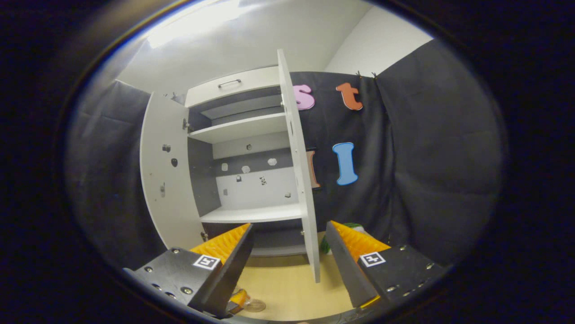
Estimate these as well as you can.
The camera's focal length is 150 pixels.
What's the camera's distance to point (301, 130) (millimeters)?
285 mm
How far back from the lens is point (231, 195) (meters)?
0.808 m
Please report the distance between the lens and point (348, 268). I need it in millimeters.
66 mm
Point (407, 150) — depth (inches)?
29.8 in
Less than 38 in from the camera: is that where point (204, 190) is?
yep
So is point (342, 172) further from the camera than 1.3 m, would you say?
nope
